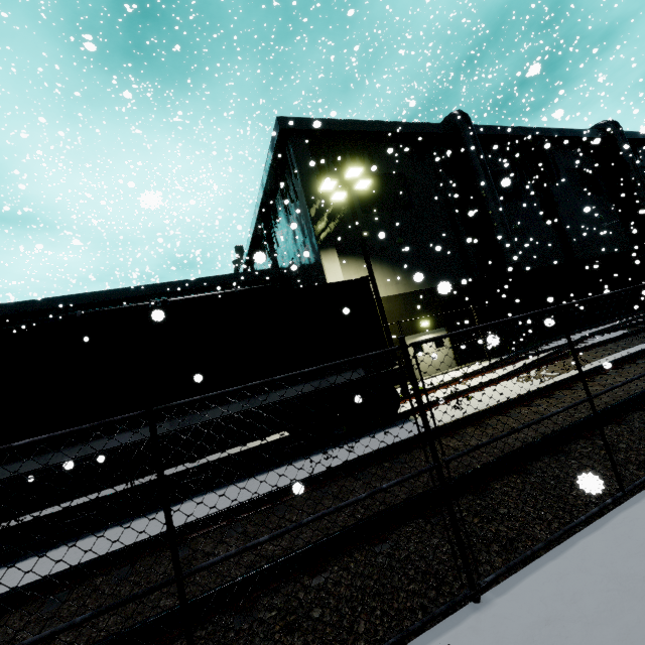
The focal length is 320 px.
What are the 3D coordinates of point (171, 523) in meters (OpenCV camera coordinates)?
(-0.95, 1.27, 2.04)

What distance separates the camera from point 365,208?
1956 centimetres

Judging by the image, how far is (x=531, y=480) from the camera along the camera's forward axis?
3973 mm

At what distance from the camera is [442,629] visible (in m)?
2.43

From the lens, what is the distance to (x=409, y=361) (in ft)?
9.30

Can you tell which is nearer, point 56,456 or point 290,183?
point 56,456

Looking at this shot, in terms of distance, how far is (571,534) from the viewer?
3045mm

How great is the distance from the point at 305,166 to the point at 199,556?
1820cm

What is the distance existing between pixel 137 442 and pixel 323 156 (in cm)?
1810

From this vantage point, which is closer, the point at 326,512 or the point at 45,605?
the point at 326,512

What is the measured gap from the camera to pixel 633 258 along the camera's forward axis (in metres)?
27.2

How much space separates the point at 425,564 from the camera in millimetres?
3033

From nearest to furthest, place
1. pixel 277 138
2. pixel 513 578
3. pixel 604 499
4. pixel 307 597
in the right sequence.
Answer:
1. pixel 513 578
2. pixel 307 597
3. pixel 604 499
4. pixel 277 138

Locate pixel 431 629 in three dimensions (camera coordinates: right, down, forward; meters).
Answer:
(0.83, 2.33, 2.45)

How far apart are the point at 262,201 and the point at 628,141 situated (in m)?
34.2

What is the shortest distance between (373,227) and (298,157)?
5753 millimetres

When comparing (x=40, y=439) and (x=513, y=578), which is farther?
(x=513, y=578)

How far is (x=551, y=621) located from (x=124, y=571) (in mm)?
4813

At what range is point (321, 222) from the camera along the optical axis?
57.9ft

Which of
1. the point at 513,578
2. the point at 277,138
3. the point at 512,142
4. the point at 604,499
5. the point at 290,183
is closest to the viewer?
the point at 513,578

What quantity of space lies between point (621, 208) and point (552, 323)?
109 ft

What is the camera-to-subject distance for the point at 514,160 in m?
24.8

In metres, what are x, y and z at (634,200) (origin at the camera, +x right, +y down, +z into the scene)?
(26.04, -10.22, 26.92)
